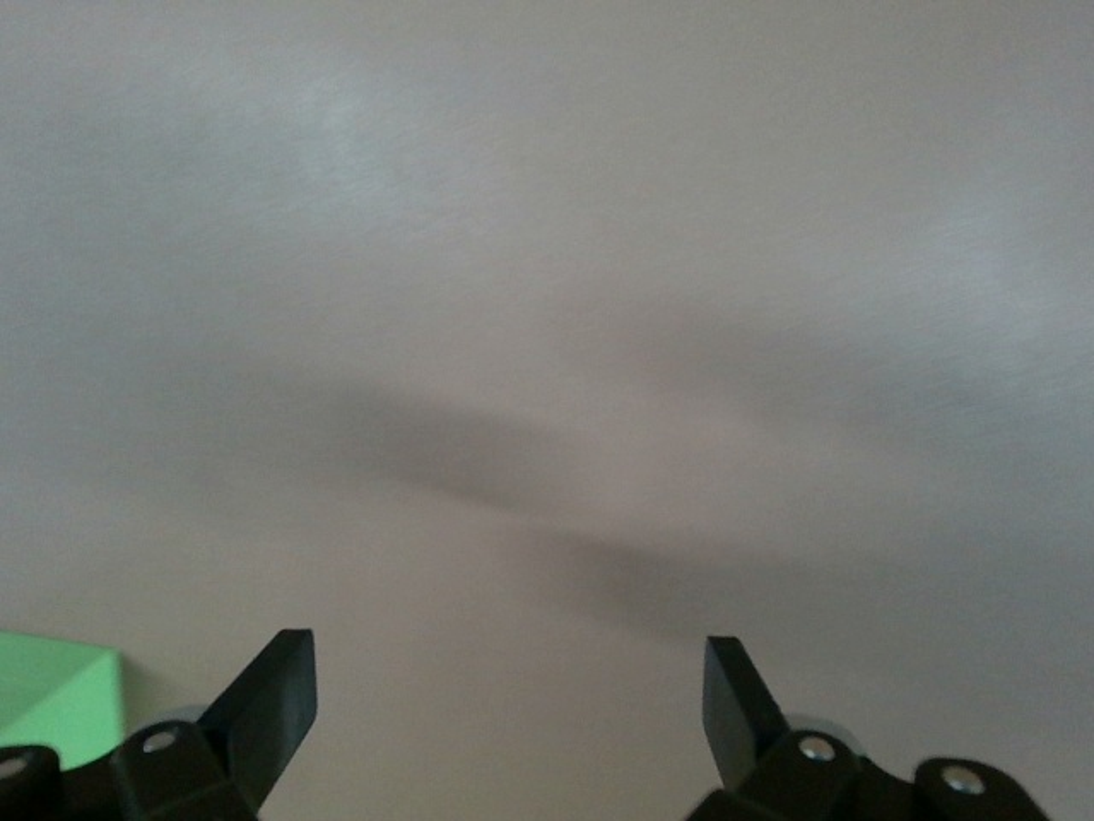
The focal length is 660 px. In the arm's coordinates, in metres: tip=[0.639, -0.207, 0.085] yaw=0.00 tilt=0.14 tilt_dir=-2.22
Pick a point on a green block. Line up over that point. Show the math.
Green block: at (58, 685)
Going straight down, the gripper lands at: (545, 534)
Offset right in the picture ≈ -0.194 m
Offset up in the picture ≈ -0.059 m
Picture right, in the arm's axes = (cos(yaw), sin(yaw)) = (cos(0.00), sin(0.00)) = (1.000, 0.000)
Picture up, in the arm's axes = (-sin(yaw), cos(yaw)) = (0.000, 1.000)
Move = offset right · picture right + offset up · picture up = -0.194 · (1.000, 0.000) + (-0.059) · (0.000, 1.000) = (-0.194, -0.059) m
Target = tip + move = (0.639, -0.207) + (-0.194, -0.059) = (0.445, -0.266) m
Length of the move = √((-0.194)² + (-0.059)²) = 0.203 m
Lined up to begin with (within 0.02 m)? 0.203 ≥ 0.02, so no
